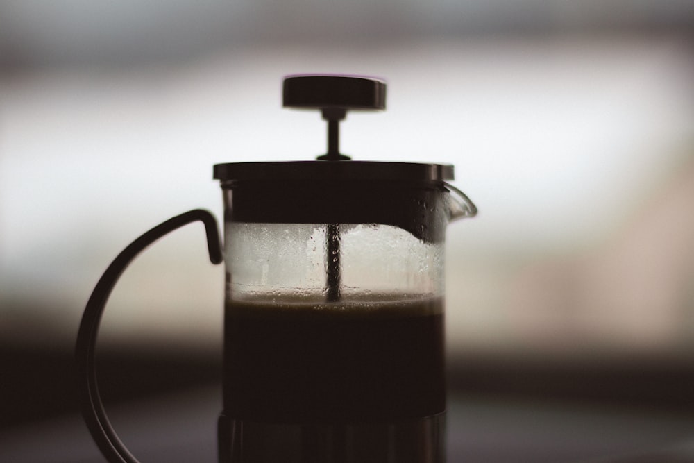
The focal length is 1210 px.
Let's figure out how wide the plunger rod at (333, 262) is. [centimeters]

0.4 centimeters

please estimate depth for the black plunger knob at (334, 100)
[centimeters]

40.1 centimeters

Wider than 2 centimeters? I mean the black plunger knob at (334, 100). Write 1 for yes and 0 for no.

1

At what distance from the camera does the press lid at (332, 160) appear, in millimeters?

391 millimeters

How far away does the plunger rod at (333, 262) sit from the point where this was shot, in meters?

0.402 meters

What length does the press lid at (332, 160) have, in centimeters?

7.7 centimeters

